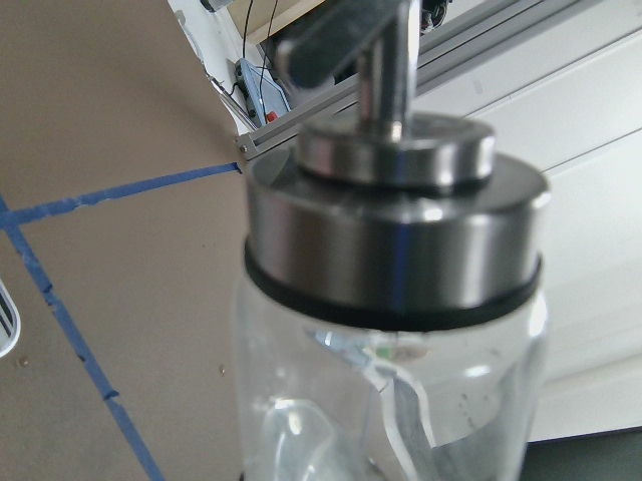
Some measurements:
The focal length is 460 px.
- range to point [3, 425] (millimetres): 237
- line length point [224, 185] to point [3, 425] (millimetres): 363
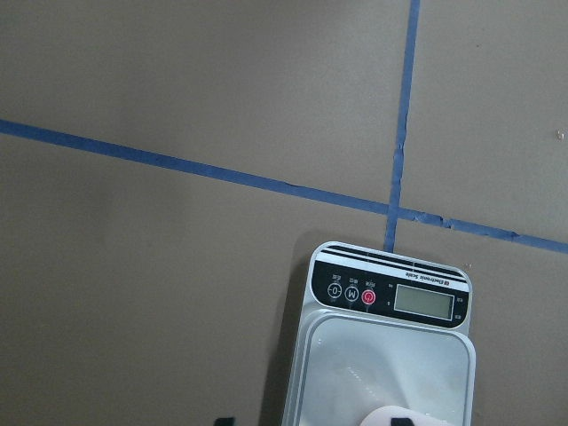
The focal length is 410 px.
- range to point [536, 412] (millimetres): 379
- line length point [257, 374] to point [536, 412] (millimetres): 265
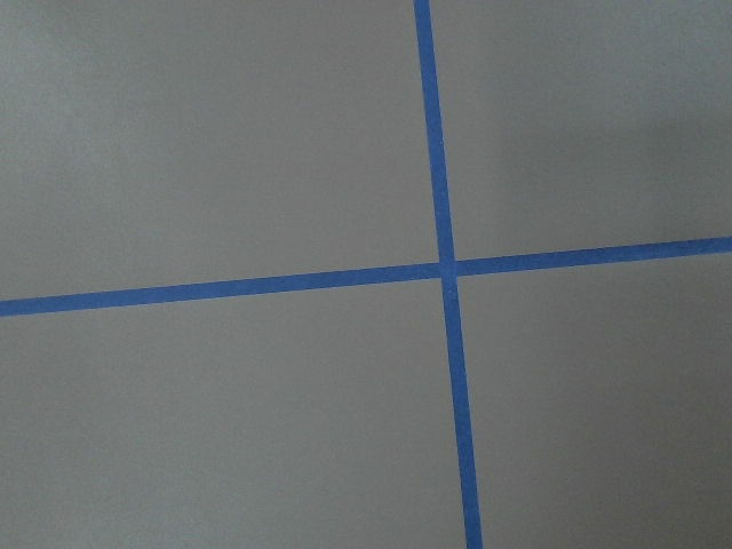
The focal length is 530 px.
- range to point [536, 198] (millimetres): 340
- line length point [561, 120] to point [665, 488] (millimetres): 242
